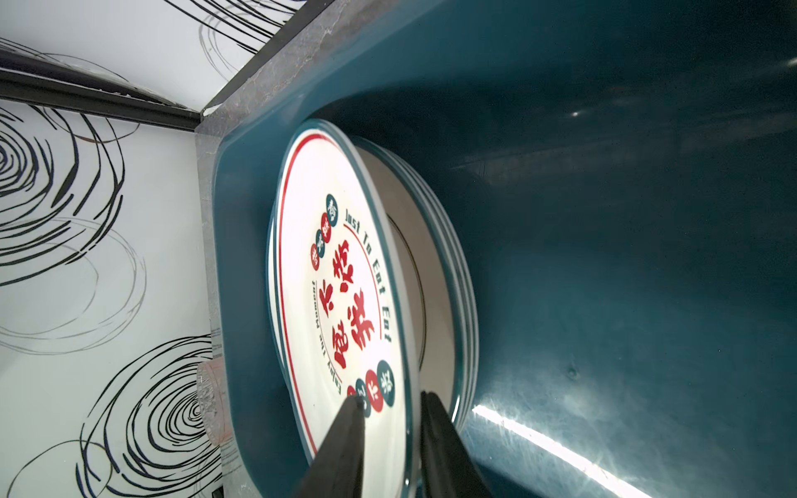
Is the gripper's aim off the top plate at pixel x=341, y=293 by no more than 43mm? Yes
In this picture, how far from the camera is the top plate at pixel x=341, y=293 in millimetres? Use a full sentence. The camera's distance to the top plate at pixel x=341, y=293 comes out to 161mm.
